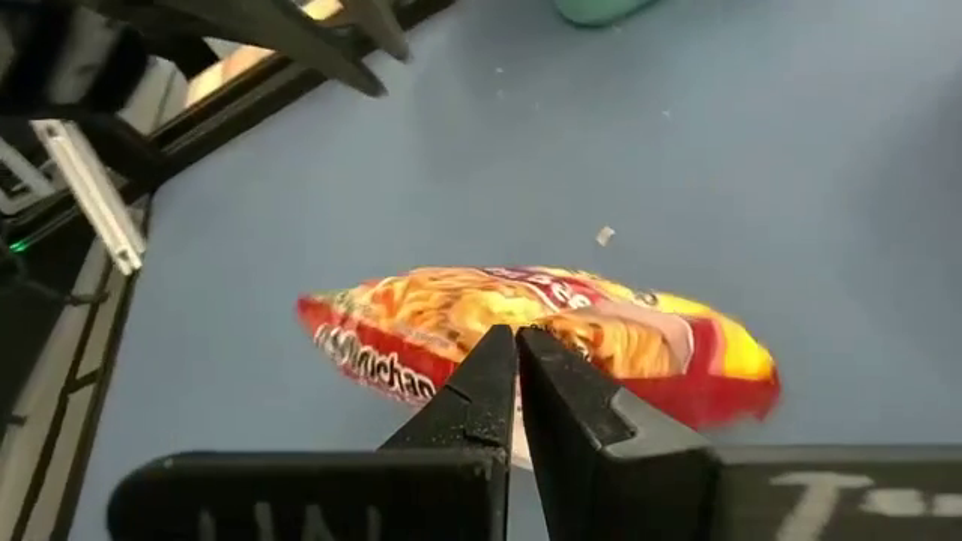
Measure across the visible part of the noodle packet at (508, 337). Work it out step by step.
Real span ~ 15.5 cm
Edge pixels: (302, 321), (771, 359)
Apparent span = sqrt((771 - 302)**2 + (359 - 321)**2) = 471 px
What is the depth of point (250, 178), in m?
0.413
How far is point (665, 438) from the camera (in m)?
0.061
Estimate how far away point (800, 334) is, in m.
0.183
